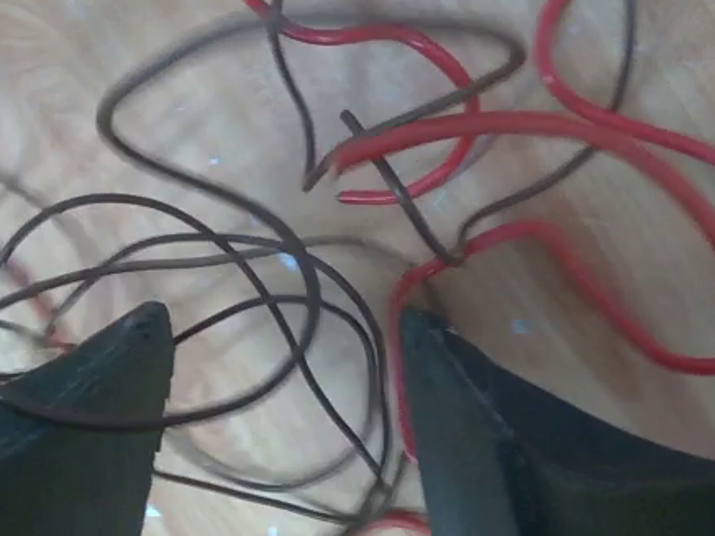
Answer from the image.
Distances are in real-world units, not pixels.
I'm wondering how far the spot at pixel (194, 292) is from the spot at pixel (328, 307). -> They're about 3.7 cm apart.
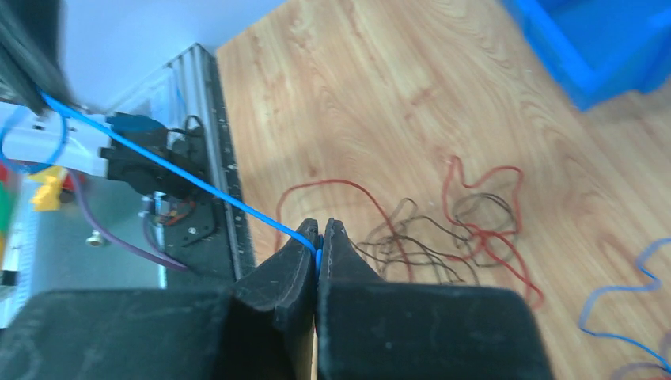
I'm wondering how far the spot at pixel (158, 98) is from the spot at pixel (405, 204). -> They're about 54.5 cm apart.
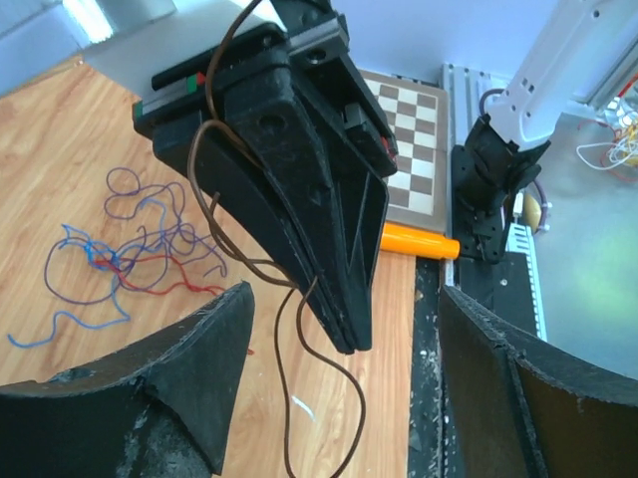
I'm wondering how far the spot at pixel (151, 56) is from the spot at pixel (426, 329). -> They're about 44.0 cm apart.
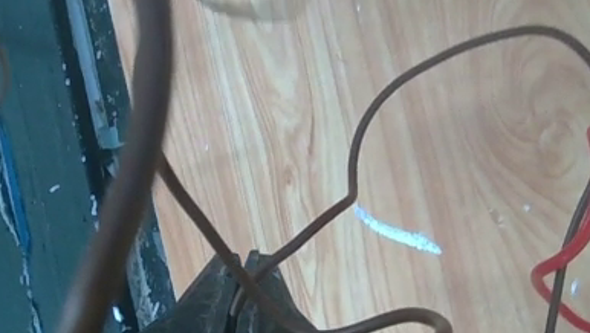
I'm wondering how far the spot at pixel (34, 26) is from the spot at pixel (505, 31). -> They're about 23.2 cm apart.
